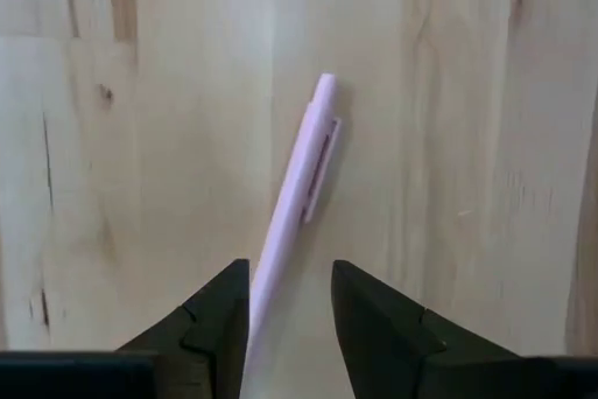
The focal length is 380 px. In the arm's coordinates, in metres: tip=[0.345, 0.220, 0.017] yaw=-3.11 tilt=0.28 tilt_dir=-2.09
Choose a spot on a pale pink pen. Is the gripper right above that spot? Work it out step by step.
Pale pink pen: at (318, 135)
Where the gripper would land: (283, 262)
Error right in the image ≈ 0.012 m
Error up in the image ≈ 0.044 m
Image right, in the arm's axes = (cos(yaw), sin(yaw)) = (cos(-3.11), sin(-3.11)) = (-1.000, -0.032)
Image up, in the arm's axes = (-sin(yaw), cos(yaw)) = (0.032, -1.000)
Move = error right * image right + error up * image up = 0.012 * (-1.000, -0.032) + 0.044 * (0.032, -1.000) = (-0.011, -0.044) m
Target = tip + move = (0.345, 0.220) + (-0.011, -0.044) = (0.334, 0.176) m
Distance to move = sqrt((-0.011)^2 + (-0.044)^2) = 0.045 m
Lined up (within 0.02 m)? 0.045 >= 0.02, so no
